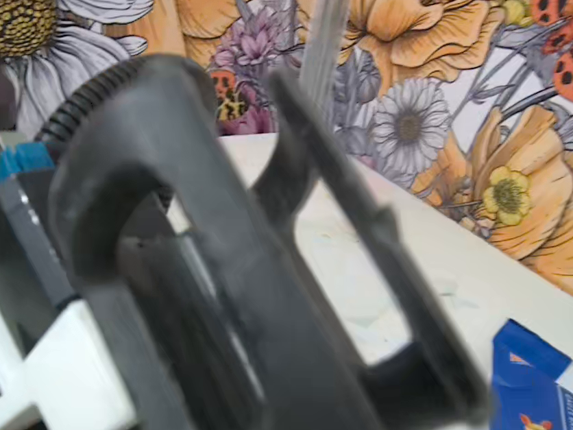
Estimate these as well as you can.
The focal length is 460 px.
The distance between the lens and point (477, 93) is 60.9 cm.
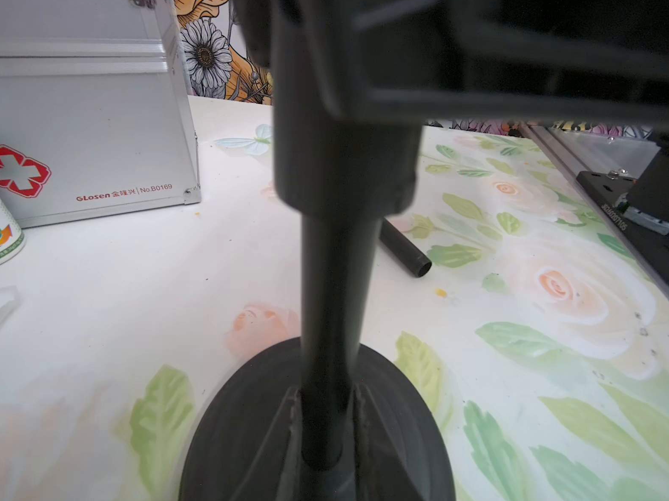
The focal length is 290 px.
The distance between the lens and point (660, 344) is 19.4 cm.
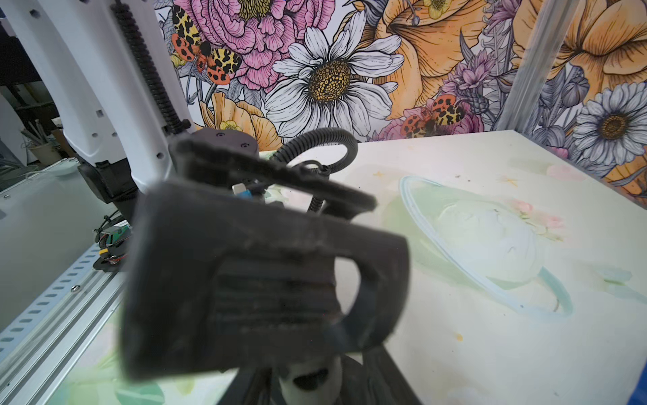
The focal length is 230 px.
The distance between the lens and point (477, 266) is 27.8 cm.
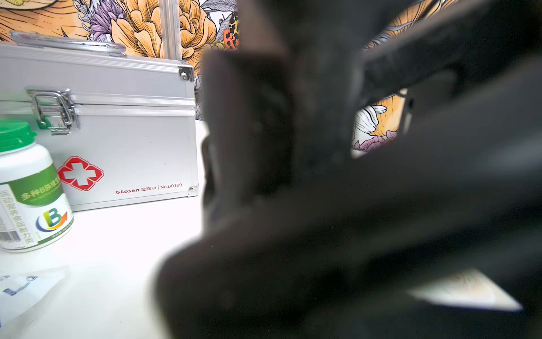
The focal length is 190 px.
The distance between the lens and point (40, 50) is 16.8 cm.
